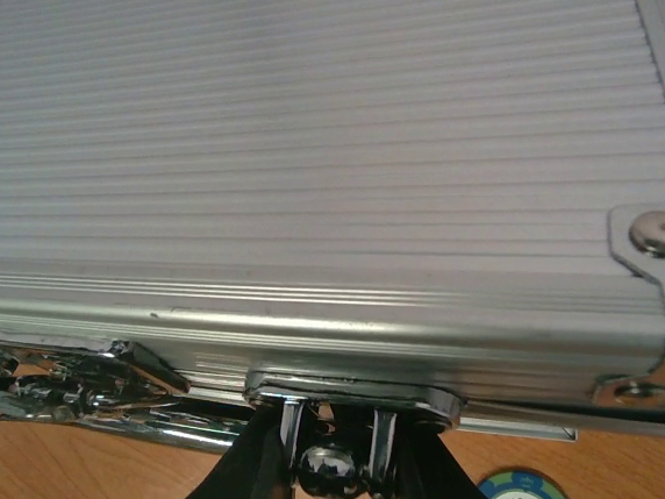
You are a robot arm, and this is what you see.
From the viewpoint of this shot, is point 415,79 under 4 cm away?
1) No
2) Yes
1
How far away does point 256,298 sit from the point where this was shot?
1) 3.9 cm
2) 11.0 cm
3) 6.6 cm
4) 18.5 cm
3
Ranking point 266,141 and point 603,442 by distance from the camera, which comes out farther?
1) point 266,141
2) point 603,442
2
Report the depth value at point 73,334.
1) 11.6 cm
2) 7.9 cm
2
